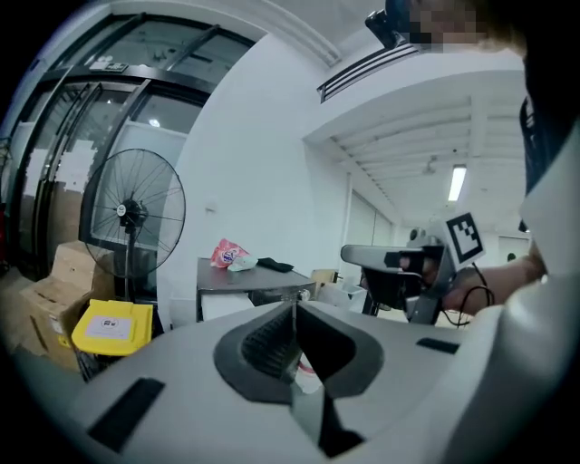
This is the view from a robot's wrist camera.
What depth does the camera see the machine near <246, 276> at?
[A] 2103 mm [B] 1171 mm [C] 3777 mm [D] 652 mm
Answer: [D]
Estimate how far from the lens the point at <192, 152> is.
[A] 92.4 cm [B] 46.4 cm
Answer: [A]
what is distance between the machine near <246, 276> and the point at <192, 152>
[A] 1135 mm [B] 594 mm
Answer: [A]
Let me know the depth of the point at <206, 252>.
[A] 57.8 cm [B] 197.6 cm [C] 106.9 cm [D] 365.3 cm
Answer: [C]
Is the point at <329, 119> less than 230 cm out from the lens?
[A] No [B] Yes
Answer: [B]
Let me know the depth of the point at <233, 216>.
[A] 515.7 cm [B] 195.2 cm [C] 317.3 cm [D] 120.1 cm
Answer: [D]
